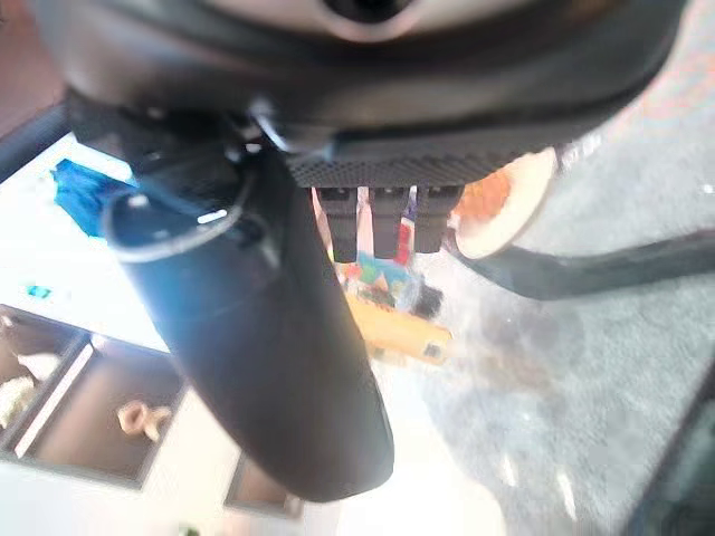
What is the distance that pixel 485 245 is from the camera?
18.52 inches

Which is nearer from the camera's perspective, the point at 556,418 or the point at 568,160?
the point at 556,418

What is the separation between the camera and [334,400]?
0.279ft

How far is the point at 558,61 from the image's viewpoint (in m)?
0.044

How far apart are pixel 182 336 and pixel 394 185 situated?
5.8 centimetres

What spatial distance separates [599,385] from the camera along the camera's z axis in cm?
29.2

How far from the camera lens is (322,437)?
0.290 feet

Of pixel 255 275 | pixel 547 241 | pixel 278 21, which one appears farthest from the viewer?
pixel 547 241

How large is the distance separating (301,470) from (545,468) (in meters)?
0.306

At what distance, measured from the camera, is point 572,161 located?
17.40 inches

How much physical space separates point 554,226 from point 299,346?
445 mm

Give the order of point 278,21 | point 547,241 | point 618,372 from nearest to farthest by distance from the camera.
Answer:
1. point 278,21
2. point 618,372
3. point 547,241

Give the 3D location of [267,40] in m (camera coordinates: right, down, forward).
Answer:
(-0.011, -0.029, 0.043)

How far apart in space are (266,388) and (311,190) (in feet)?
0.175

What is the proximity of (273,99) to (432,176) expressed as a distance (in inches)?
1.50

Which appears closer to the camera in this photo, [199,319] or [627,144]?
[199,319]

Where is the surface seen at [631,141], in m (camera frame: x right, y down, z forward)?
(0.300, -0.147, 0.372)

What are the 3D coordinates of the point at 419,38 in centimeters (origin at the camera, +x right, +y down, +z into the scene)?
(0.8, -2.9, 4.2)

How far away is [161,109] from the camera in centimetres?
5.1

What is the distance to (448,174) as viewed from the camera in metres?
0.073

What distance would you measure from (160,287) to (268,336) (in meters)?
0.022

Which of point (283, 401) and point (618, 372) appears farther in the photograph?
point (618, 372)

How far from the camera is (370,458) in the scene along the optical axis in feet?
0.324
